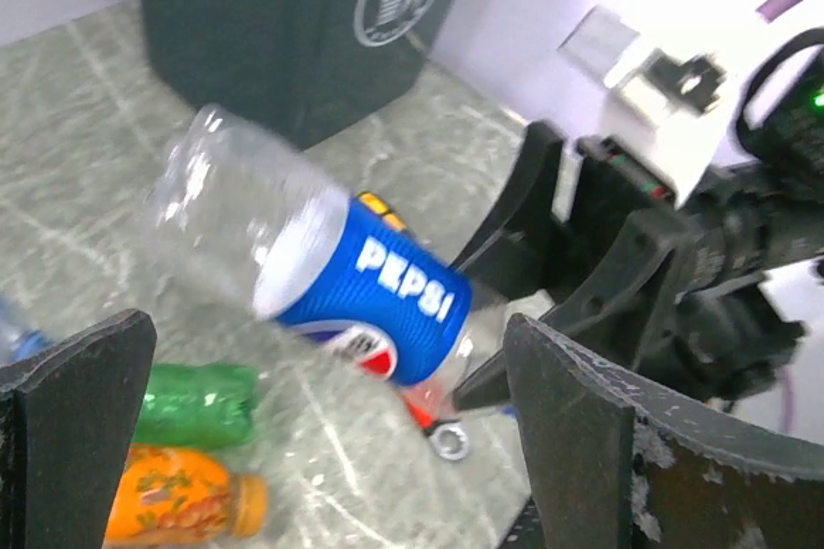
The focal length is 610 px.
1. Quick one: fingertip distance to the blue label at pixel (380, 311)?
~9.7 cm.
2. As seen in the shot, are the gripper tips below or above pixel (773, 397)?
Above.
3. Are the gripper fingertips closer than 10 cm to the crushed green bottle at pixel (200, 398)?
No.
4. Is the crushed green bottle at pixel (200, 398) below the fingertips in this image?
Yes.
